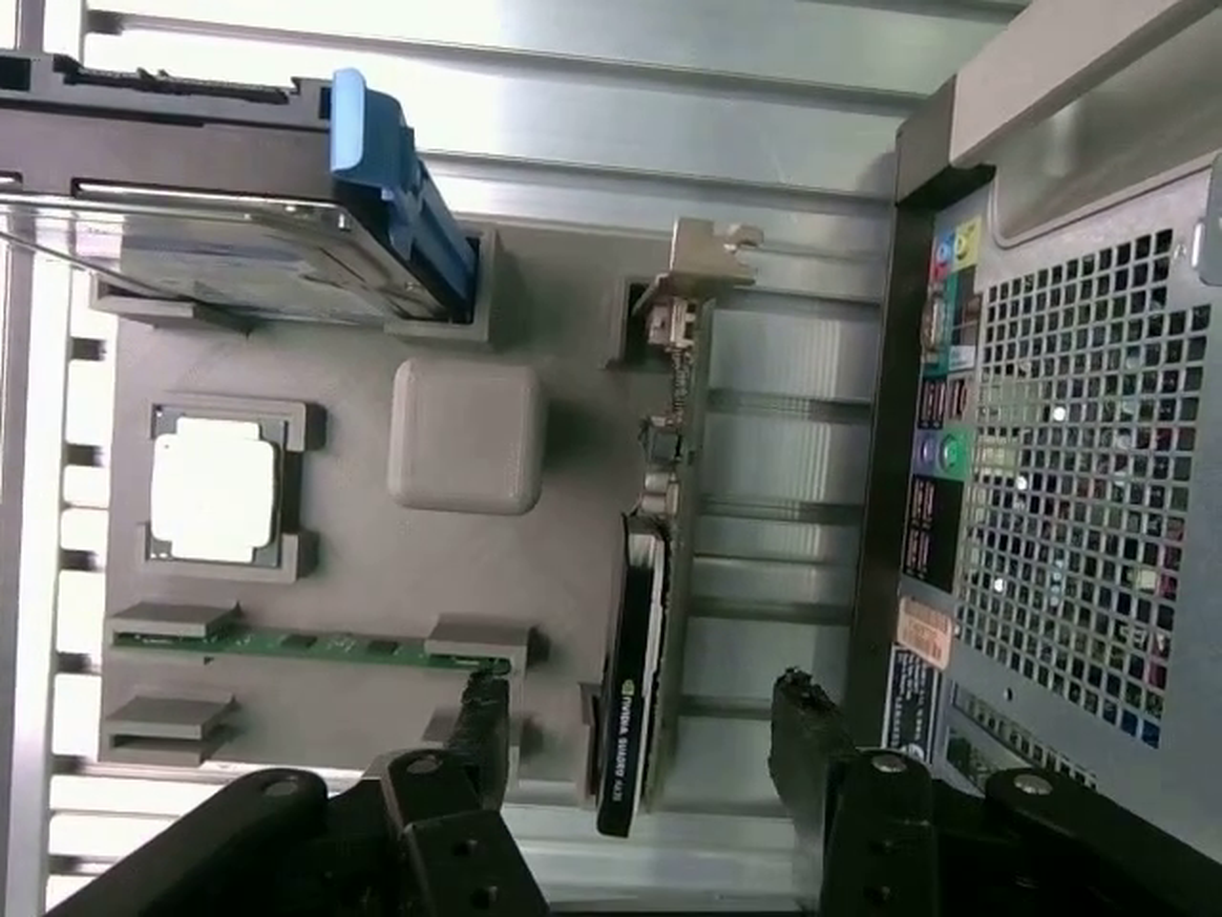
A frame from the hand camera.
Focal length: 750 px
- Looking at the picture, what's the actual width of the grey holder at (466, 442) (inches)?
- 1.2 inches
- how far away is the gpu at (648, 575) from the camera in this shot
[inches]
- 8.2 inches
